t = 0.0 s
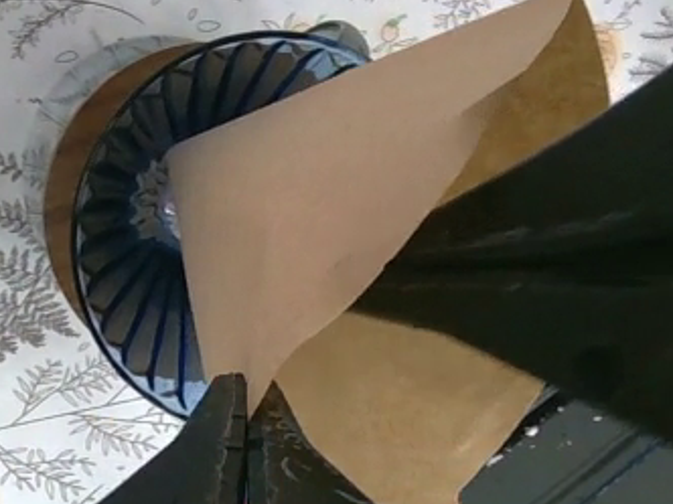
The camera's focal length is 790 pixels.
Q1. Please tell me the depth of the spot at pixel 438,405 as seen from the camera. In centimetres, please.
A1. 16.8 cm

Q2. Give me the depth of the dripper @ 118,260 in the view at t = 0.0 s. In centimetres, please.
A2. 17.9 cm

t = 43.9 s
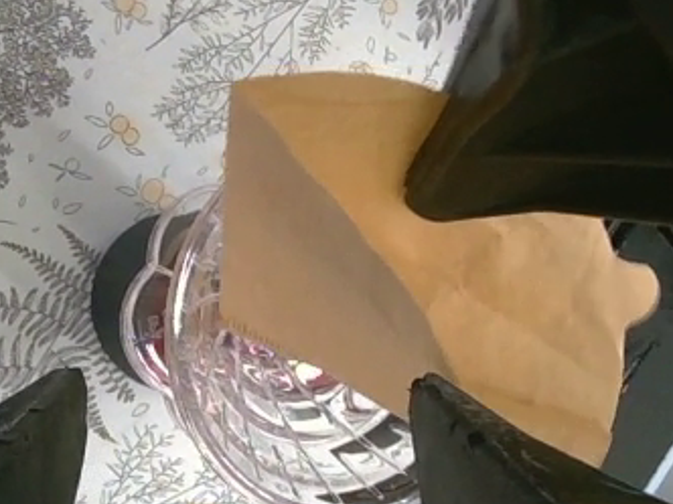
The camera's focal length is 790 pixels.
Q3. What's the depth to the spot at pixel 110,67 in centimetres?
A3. 38.6 cm

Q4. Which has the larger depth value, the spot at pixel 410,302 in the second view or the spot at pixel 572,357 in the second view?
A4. the spot at pixel 572,357 in the second view

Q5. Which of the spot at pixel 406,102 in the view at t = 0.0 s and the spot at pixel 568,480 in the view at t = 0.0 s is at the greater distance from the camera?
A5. the spot at pixel 568,480 in the view at t = 0.0 s

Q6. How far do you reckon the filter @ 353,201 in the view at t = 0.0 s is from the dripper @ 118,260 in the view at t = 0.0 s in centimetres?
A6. 7.0 cm

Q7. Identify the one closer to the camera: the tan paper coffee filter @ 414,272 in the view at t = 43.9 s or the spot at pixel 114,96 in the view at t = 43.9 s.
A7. the tan paper coffee filter @ 414,272 in the view at t = 43.9 s

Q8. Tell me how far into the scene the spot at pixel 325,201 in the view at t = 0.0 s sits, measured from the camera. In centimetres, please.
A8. 13.8 cm

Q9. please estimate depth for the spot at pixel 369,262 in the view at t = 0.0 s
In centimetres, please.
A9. 12.7 cm

